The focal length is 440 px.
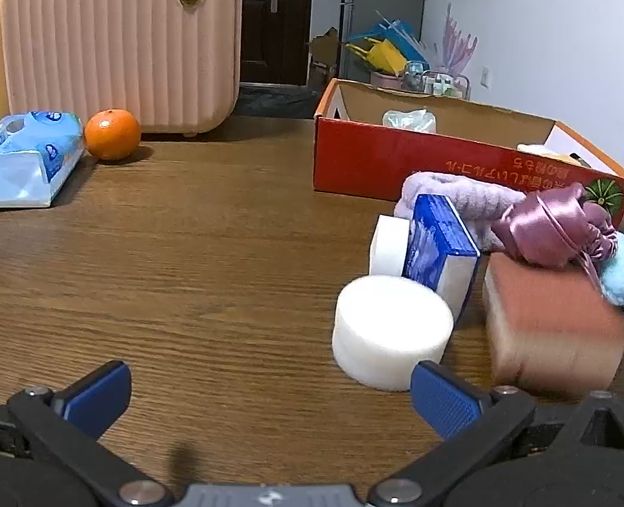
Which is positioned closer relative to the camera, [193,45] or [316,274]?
[316,274]

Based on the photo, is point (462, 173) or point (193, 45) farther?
point (193, 45)

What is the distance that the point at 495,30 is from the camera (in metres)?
1.632

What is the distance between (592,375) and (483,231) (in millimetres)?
162

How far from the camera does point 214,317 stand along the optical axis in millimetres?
248

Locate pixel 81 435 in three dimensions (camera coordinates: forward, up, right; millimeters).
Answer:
(71, -35, -44)

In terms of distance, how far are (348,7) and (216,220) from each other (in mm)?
2878

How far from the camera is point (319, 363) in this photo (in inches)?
8.91

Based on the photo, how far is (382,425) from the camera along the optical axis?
19.4 centimetres

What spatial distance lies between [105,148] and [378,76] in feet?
8.245

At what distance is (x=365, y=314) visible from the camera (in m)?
0.214

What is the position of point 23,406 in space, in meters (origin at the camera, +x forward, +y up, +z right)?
(0.077, -0.034, -0.062)

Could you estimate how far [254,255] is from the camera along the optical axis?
12.16 inches

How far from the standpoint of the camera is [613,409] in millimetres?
81

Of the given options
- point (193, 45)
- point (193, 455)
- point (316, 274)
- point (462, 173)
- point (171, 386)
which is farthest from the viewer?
point (193, 45)

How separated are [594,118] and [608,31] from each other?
26.2 cm

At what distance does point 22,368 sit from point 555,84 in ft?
5.085

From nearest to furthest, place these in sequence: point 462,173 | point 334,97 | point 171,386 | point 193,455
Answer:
point 193,455, point 171,386, point 462,173, point 334,97

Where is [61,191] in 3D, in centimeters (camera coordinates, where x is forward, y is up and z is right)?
(37.3, 6.1, -24.1)

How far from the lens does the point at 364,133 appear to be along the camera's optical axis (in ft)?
1.218

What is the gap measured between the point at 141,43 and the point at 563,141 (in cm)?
55.2

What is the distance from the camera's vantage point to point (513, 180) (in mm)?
375

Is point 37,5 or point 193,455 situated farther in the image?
point 37,5
